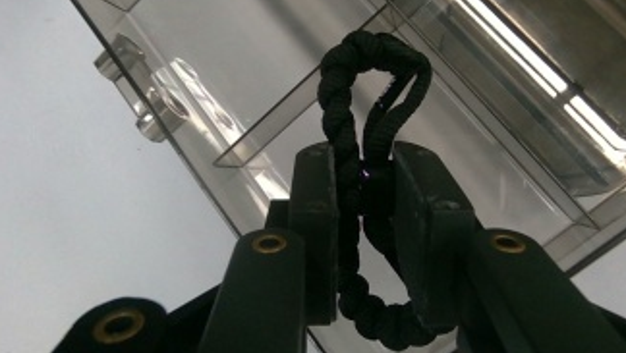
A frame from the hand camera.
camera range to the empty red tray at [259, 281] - Empty red tray not found.
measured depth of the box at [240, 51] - 8 inches.
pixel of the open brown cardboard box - No open brown cardboard box in view.
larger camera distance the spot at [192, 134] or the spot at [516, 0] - The spot at [516, 0].
